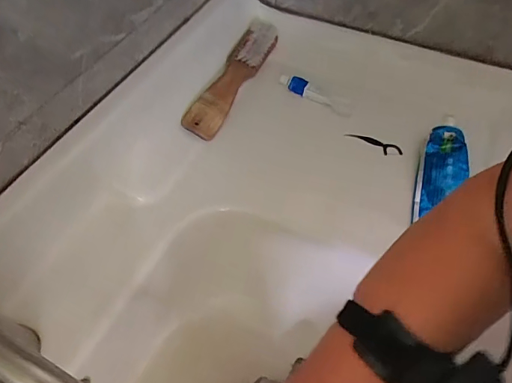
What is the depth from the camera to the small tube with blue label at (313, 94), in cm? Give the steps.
Opposite edges: (280, 77), (350, 113)
True span across the view ≈ 10.6 cm
Span in the image = √((350 - 280)² + (113 - 77)²) = 79 px
Focal length ≈ 420 px
Depth = focal length · true span / span in the image = 420 · 10.6 / 79 = 56.4 cm
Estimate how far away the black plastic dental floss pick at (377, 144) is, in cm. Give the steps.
Opposite edges: (344, 135), (403, 152)
True span across the view ≈ 7.7 cm
Span in the image = √((403 - 344)² + (152 - 135)²) = 61 px
Depth = focal length · true span / span in the image = 420 · 7.7 / 61 = 53.0 cm
